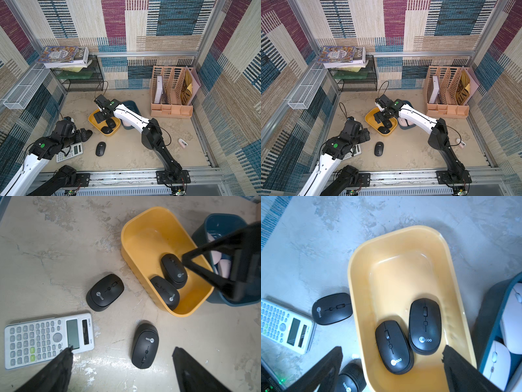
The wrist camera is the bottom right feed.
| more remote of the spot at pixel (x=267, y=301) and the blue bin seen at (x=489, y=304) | spot at pixel (x=267, y=301) |
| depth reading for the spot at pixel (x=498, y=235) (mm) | 209 |
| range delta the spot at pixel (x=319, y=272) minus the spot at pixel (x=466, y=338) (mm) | 123 |
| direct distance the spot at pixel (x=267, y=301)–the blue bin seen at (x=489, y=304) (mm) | 484 |
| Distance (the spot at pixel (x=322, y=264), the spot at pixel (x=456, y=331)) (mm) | 319 |
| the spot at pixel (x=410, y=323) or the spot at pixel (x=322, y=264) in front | spot at pixel (x=410, y=323) |
